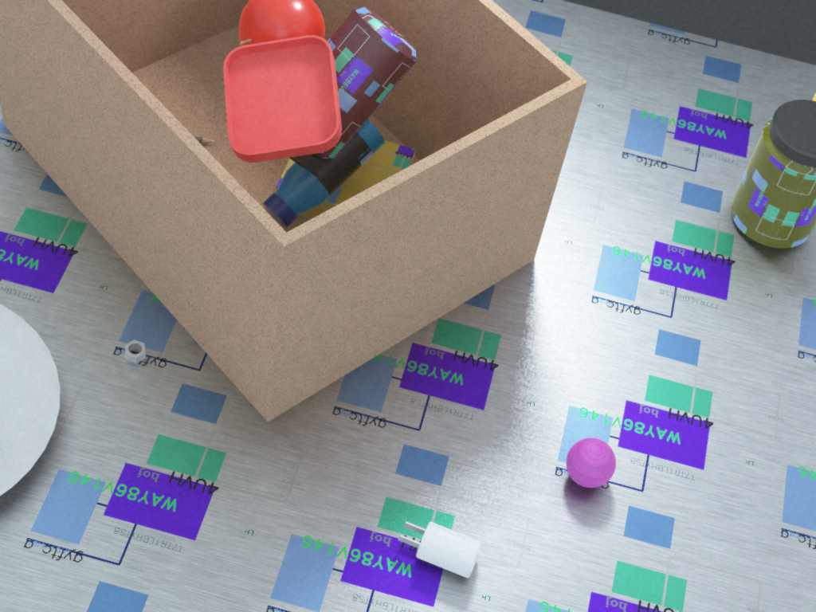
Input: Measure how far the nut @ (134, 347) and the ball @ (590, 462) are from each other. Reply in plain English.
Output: Around 0.4 m.
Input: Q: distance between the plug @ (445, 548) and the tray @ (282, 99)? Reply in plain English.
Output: 0.4 m
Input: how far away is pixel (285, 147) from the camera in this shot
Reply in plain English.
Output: The camera is 1.2 m from pixel (285, 147).
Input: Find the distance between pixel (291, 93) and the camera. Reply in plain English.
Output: Maybe 1.2 m.
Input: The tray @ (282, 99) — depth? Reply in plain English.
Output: I'd estimate 1.2 m.
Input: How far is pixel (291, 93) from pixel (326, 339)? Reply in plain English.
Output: That's roughly 0.2 m.
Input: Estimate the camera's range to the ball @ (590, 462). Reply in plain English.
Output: Looks like 1.2 m.
